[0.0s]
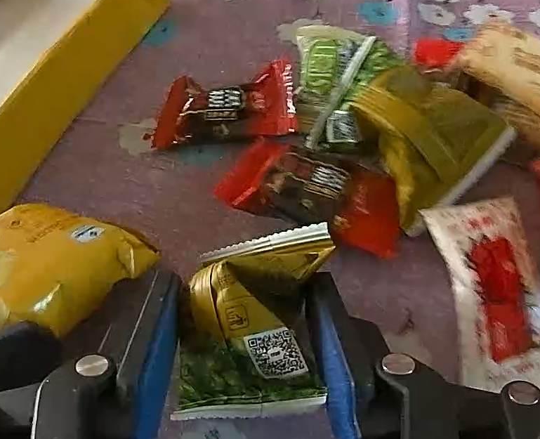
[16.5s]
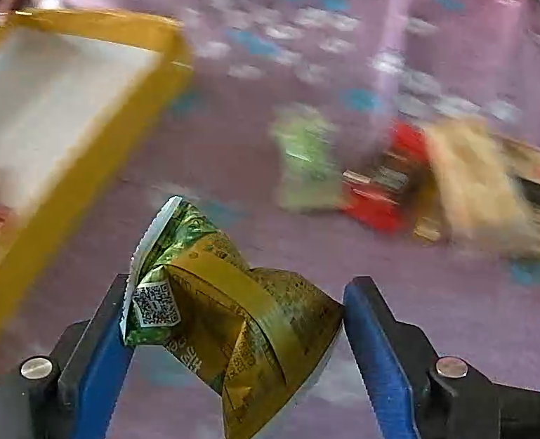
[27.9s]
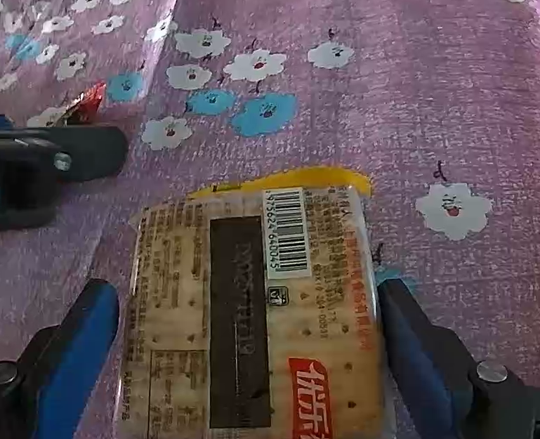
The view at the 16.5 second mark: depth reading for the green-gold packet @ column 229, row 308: 9.5 cm
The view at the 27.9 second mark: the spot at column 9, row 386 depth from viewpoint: 6.6 cm
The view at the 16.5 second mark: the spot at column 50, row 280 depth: 22.2 cm
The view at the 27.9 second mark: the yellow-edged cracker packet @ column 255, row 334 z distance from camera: 10.2 cm
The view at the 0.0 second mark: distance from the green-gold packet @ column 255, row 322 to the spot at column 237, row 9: 19.0 cm
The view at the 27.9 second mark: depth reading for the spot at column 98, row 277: 13.8 cm
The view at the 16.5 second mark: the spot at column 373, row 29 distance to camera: 30.1 cm
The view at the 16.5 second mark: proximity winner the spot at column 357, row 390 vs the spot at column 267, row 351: the spot at column 267, row 351
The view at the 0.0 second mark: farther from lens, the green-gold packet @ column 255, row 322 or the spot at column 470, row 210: the spot at column 470, row 210
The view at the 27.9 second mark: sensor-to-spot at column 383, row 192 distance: 14.4 cm
